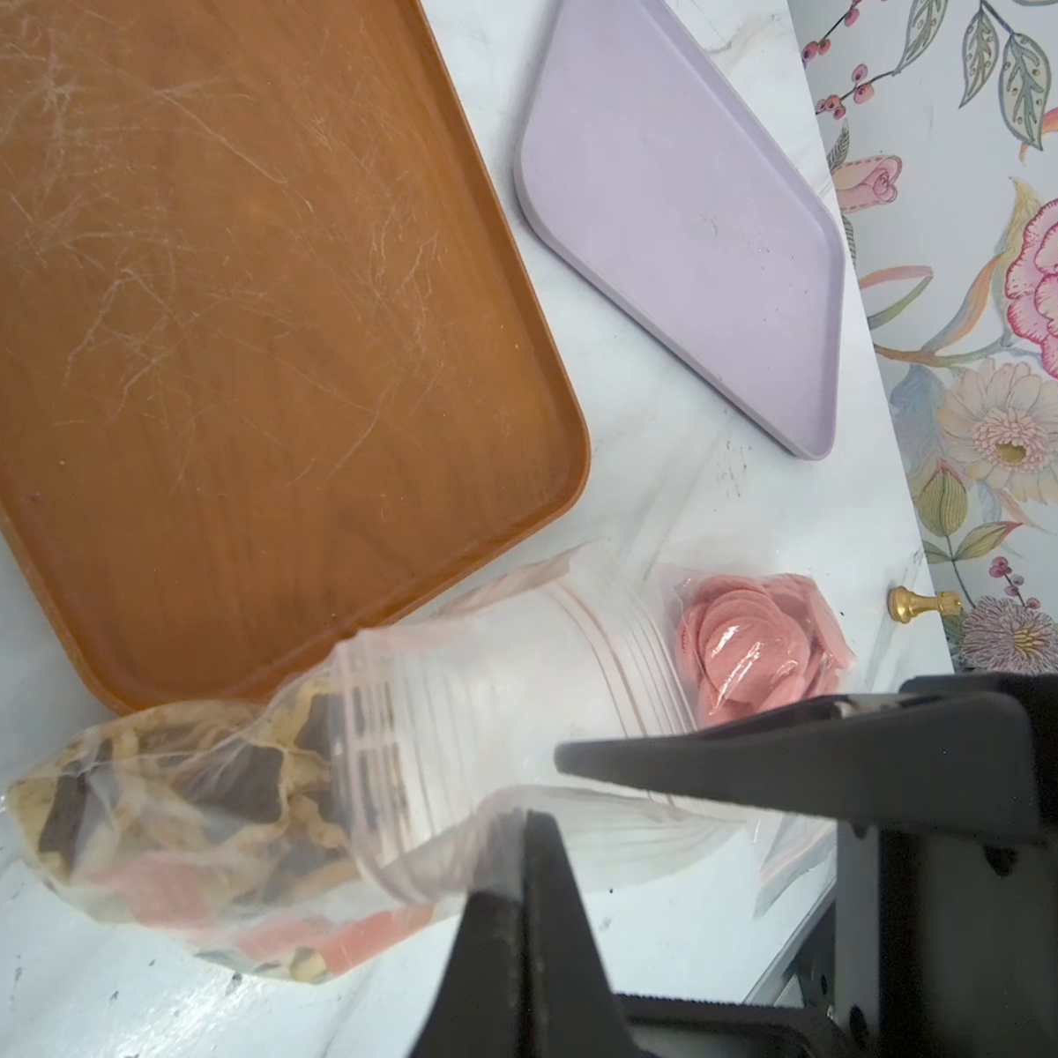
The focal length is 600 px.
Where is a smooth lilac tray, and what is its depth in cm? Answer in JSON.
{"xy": [661, 189], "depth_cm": 38.0}
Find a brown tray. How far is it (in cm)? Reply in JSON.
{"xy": [167, 211], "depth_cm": 20.4}
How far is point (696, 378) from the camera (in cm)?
37.9
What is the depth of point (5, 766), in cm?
16.4
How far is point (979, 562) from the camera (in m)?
0.596
